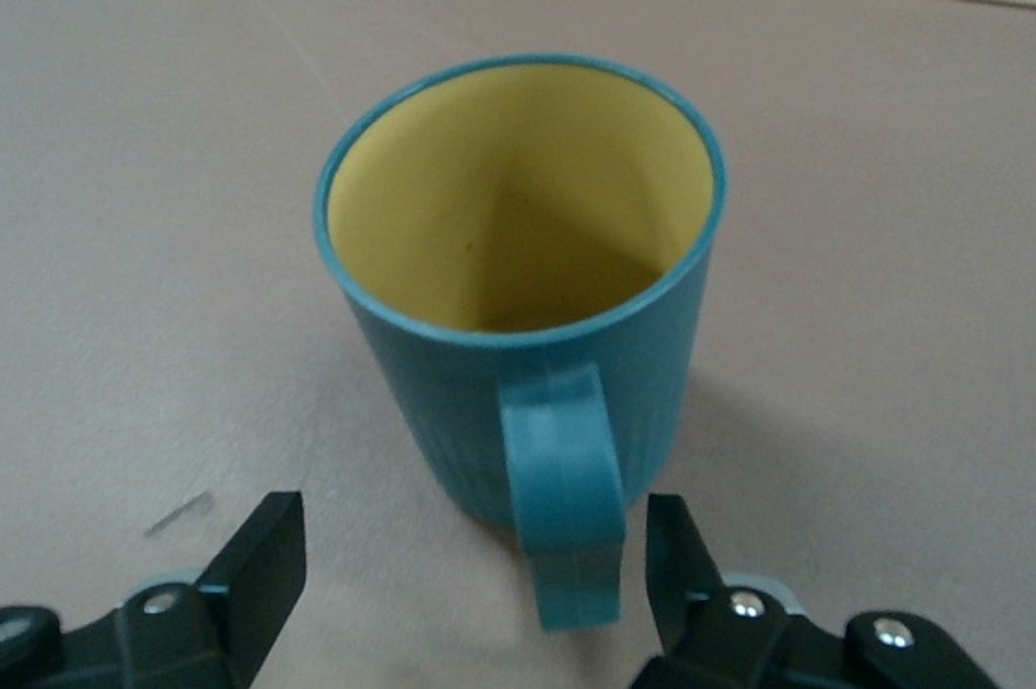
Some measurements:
If rows were numbered upward starting from the bottom edge, which of the cup or the handle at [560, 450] would be in a lower-numbered row? -> The handle
If a fog effect that thickens with distance were added to this image, which of the cup or the handle would look more washed out? -> The cup
